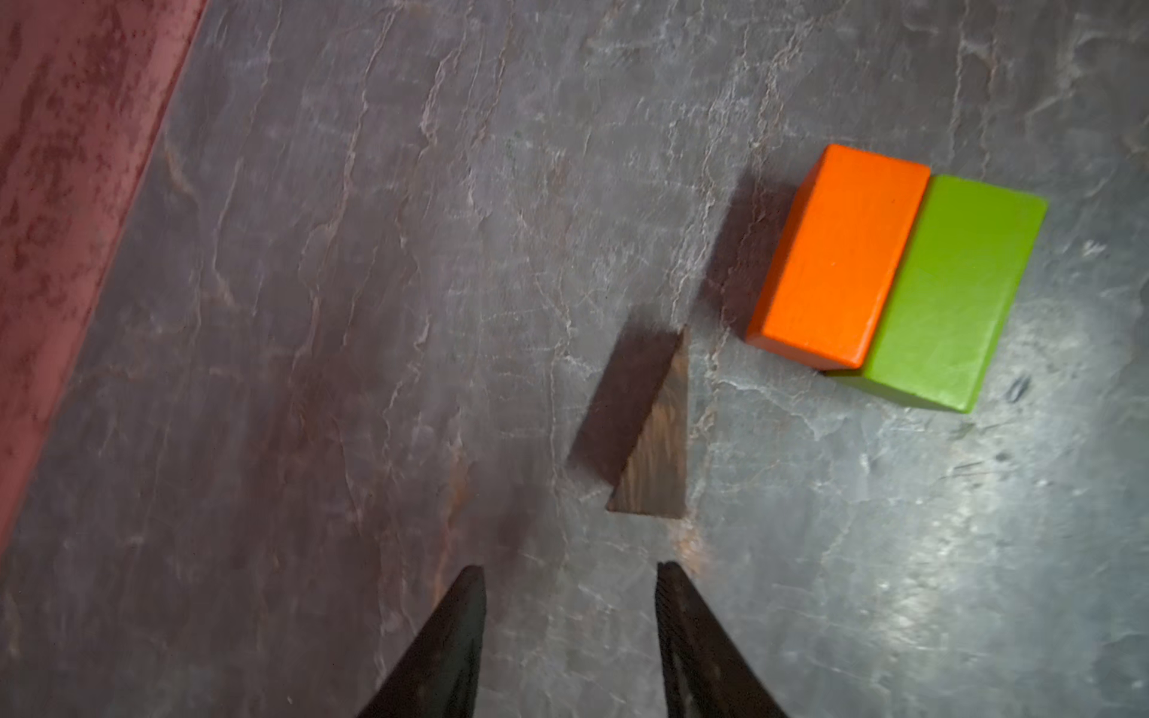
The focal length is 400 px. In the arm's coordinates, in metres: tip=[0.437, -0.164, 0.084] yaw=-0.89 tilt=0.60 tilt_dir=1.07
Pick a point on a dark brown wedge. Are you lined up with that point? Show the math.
Dark brown wedge: pixel (656, 447)
Going straight down, the gripper lands at: (614, 502)
Error right in the image ≈ 0.019 m
Error up in the image ≈ 0.026 m
Image right, in the arm's axes = (cos(yaw), sin(yaw)) = (cos(-0.89), sin(-0.89)) = (0.629, -0.777)
Image up, in the arm's axes = (-sin(yaw), cos(yaw)) = (0.777, 0.629)
Move = error right × image right + error up × image up = 0.019 × (0.629, -0.777) + 0.026 × (0.777, 0.629) = (0.032, 0.002) m
Target = tip + move = (0.437, -0.164) + (0.032, 0.002) = (0.469, -0.162) m
Length of the move = √(0.032² + 0.002²) = 0.032 m
Lined up (within 0.02 m)? 0.032 ≥ 0.02, so no
